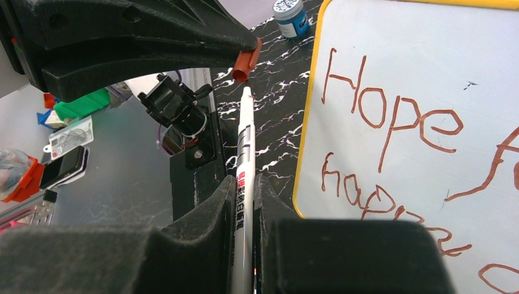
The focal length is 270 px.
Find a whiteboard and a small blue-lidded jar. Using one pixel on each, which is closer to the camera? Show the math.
Whiteboard: at (409, 150), depth ~ 22.0 cm
Small blue-lidded jar: at (294, 21), depth ~ 56.5 cm
Depths: 22.0 < 56.5
Closer: whiteboard
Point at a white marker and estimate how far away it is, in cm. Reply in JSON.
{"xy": [245, 160], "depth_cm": 14.4}
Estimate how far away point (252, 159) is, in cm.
14.6
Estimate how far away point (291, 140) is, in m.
0.467
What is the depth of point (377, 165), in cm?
24.8
